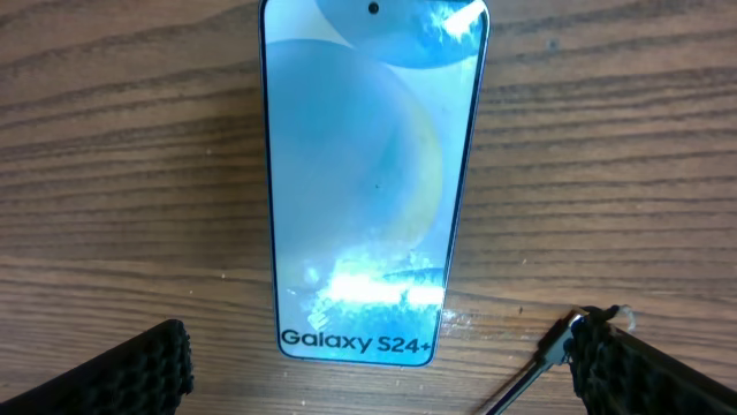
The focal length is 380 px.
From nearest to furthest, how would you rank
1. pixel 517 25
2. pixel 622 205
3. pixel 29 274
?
1. pixel 517 25
2. pixel 622 205
3. pixel 29 274

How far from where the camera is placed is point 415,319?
168 millimetres

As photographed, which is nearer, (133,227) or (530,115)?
(530,115)

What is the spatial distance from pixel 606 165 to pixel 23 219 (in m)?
0.25

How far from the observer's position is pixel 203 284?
0.578 feet

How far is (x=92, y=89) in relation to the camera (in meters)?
0.14

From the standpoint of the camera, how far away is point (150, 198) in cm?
15.9

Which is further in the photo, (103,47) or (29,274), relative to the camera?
(29,274)

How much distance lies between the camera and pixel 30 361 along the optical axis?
7.84 inches

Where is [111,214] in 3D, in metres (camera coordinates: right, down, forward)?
(-0.113, 0.003, 0.163)

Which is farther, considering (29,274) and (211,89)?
(29,274)

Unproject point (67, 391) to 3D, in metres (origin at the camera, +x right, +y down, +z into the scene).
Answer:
(-0.050, 0.030, 0.061)

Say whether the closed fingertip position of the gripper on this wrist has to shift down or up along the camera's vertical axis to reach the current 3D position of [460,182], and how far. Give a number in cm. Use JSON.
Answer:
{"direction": "up", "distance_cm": 4.3}

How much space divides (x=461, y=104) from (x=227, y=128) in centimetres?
8.9

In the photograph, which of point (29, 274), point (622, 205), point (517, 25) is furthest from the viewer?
point (29, 274)

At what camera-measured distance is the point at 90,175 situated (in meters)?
0.16

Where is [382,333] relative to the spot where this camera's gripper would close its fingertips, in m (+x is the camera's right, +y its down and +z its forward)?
(0.007, 0.024, 0.076)

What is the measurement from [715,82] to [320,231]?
156 mm

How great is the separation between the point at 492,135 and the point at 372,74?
2.07 inches

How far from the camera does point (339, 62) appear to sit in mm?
125

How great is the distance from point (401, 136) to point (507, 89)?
4.3cm

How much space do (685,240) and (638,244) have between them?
2.0 centimetres

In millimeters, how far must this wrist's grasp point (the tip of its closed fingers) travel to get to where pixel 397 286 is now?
67

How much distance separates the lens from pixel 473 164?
0.15 metres

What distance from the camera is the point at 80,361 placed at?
0.649ft

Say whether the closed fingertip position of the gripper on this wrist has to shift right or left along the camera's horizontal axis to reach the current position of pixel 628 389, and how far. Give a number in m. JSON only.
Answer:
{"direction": "right", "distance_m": 0.048}

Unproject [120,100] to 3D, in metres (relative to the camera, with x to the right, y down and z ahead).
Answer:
(-0.096, -0.041, 0.143)
